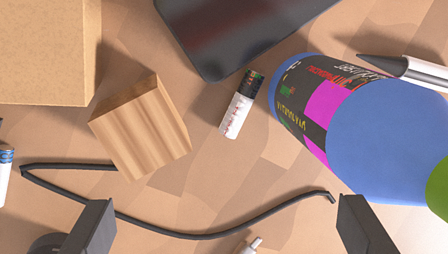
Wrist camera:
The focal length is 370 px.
### What would it take, sideways and vertically, for the arm to point at the bottle at (367,128)?
Options: right 2.4 inches and up 0.9 inches | right 2.4 inches and down 0.9 inches | left 2.4 inches and down 0.9 inches | left 2.4 inches and up 0.9 inches
right 2.4 inches and up 0.9 inches

### What would it take, sideways and vertically, for the arm to point at the battery at (241,103)?
right 0.5 inches and up 0.0 inches

### What would it take, sideways and vertically, for the arm to point at the marker?
Options: left 5.4 inches and down 0.8 inches | right 5.4 inches and up 0.8 inches | right 5.4 inches and down 0.8 inches | left 5.4 inches and up 0.8 inches
right 5.4 inches and up 0.8 inches

### What would it take, sideways and vertically, for the arm to point at the cube at (140,128)?
Options: left 2.0 inches and up 0.0 inches | right 2.0 inches and up 0.0 inches
left 2.0 inches and up 0.0 inches

### What would it take, sideways and vertically, for the arm to point at point (102,47)?
Options: left 3.1 inches and up 1.6 inches | left 3.1 inches and down 1.6 inches | right 3.1 inches and down 1.6 inches | right 3.1 inches and up 1.6 inches
left 3.1 inches and up 1.6 inches

### What would it take, sideways and vertically, for the arm to point at point (282,52)?
Options: left 1.7 inches and down 1.3 inches | right 1.7 inches and down 1.3 inches | left 1.7 inches and up 1.3 inches | right 1.7 inches and up 1.3 inches
right 1.7 inches and up 1.3 inches

### Forward gap along the gripper's axis between gripper tips and the bottle at (367,128)?
1.1 inches

### Point (335,166) is to the right of the end effector, true?
Options: Yes | No
Yes

